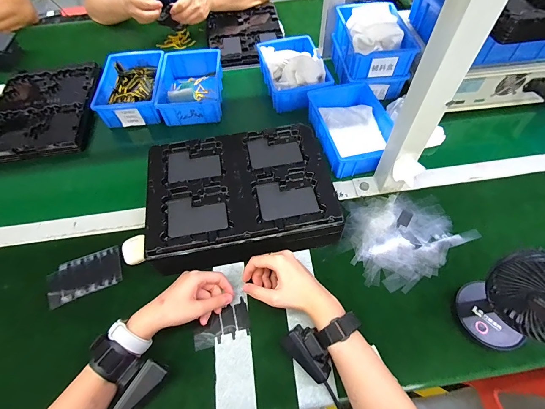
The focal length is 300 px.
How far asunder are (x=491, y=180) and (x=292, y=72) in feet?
1.502

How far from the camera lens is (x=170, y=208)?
47.5 cm

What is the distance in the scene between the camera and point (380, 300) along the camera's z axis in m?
0.459

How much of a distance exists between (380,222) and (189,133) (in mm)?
476

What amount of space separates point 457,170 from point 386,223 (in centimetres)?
20.9

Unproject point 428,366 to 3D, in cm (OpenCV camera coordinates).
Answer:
(21.5, 22.2, 41.4)

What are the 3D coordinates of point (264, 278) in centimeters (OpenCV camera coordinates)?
(-1.2, 11.3, 46.2)

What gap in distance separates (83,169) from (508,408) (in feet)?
5.162

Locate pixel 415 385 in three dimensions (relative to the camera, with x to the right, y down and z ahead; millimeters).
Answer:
(188, 238, 395)

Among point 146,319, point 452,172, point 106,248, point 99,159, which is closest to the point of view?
point 146,319

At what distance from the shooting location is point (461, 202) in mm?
545

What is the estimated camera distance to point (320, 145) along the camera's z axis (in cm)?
62.7

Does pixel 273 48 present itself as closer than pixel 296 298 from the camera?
No

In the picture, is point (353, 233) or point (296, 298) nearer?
point (296, 298)

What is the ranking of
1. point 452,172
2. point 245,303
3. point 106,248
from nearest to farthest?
point 245,303 < point 106,248 < point 452,172

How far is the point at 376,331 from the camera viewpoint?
17.07 inches

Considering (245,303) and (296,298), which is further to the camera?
(245,303)

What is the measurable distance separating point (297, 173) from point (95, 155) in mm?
468

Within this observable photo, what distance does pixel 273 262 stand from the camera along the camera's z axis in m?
0.423

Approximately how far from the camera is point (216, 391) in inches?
15.81

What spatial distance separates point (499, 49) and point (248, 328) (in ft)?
2.272

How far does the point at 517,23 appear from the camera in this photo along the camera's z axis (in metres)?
0.476

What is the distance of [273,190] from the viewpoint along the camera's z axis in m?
0.487
